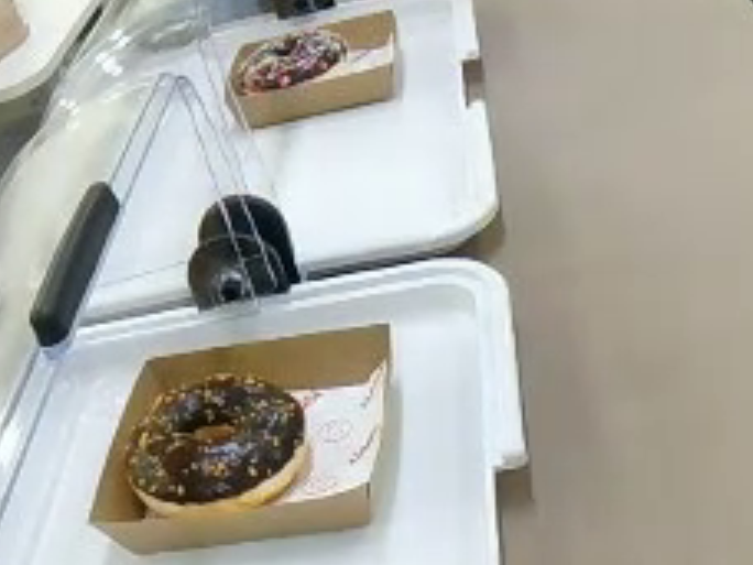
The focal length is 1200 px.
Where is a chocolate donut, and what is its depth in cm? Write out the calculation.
Pixel: (219, 441)
Endpoints: (132, 450), (306, 435)
Apparent size = sqrt((306 - 132)^2 + (450 - 435)^2) = 175 px
True size ≈ 8.9 cm
Distance = focal length * true size / apparent size = 1200 * 8.9 / 175 = 61.0 cm
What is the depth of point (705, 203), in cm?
71.5
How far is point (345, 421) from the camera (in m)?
0.607
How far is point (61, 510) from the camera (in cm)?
61.9
